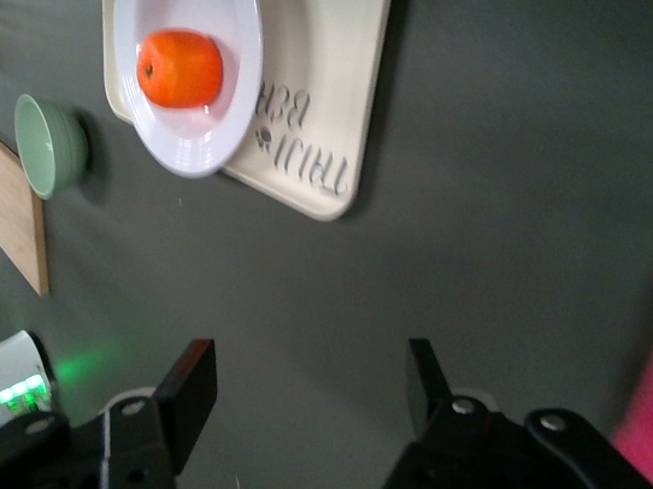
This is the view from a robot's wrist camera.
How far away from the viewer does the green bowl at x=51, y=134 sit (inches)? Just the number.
22.9
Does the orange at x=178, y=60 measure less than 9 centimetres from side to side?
Yep
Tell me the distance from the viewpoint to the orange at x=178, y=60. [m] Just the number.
0.374
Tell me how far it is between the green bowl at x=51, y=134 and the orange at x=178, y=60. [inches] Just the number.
12.2
